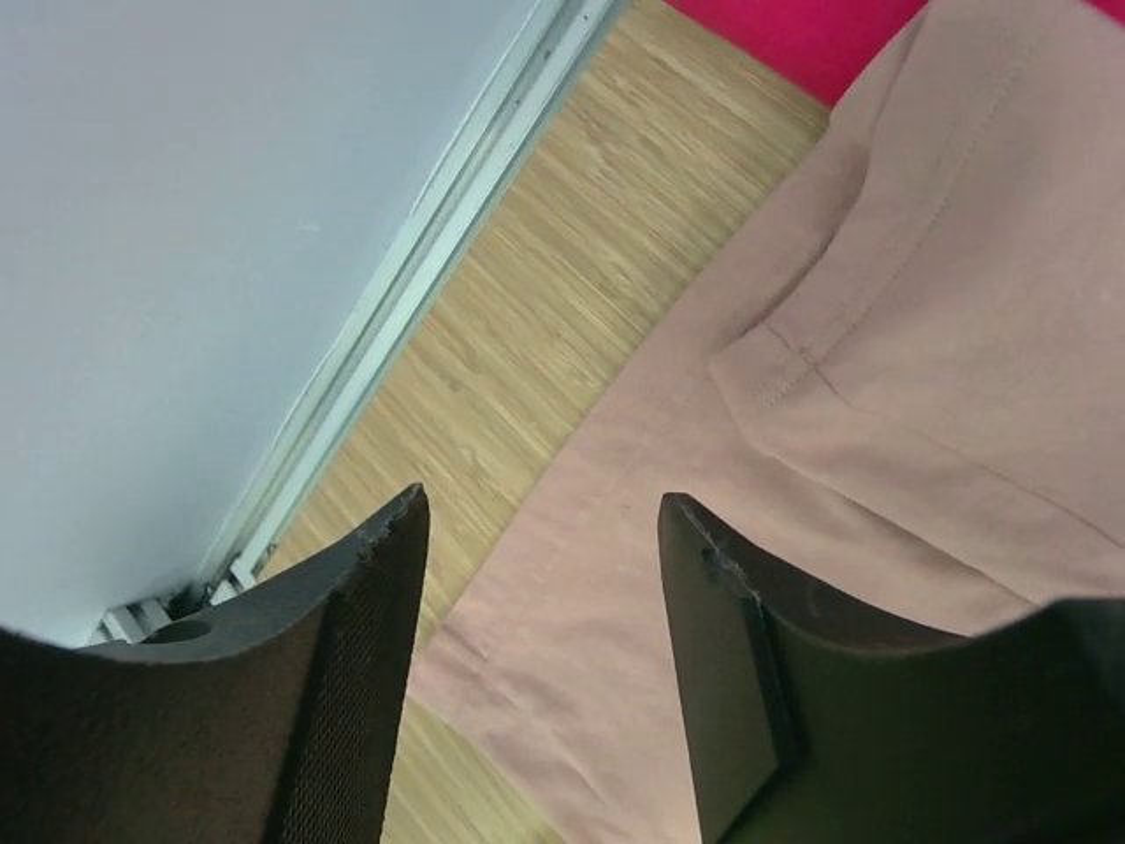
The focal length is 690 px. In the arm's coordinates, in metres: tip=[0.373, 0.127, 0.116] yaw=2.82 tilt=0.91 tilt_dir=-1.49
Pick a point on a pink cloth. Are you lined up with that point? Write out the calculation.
Pink cloth: at (885, 385)
Spot straight below the gripper: (685, 461)
Offset right in the picture: about 0.064 m
Offset up in the picture: about 0.027 m
Picture right, in the arm's axes = (cos(yaw), sin(yaw)) = (cos(2.82), sin(2.82)) = (-0.949, 0.316)
Picture up, in the arm's axes = (-sin(yaw), cos(yaw)) = (-0.316, -0.949)
Move = offset right * picture right + offset up * picture up = 0.064 * (-0.949, 0.316) + 0.027 * (-0.316, -0.949) = (-0.069, -0.005) m
Target = tip + move = (0.373, 0.127) + (-0.069, -0.005) = (0.304, 0.122) m
Length of the move = sqrt((-0.069)^2 + (-0.005)^2) = 0.069 m
Lined up (within 0.02 m)? 0.069 >= 0.02, so no
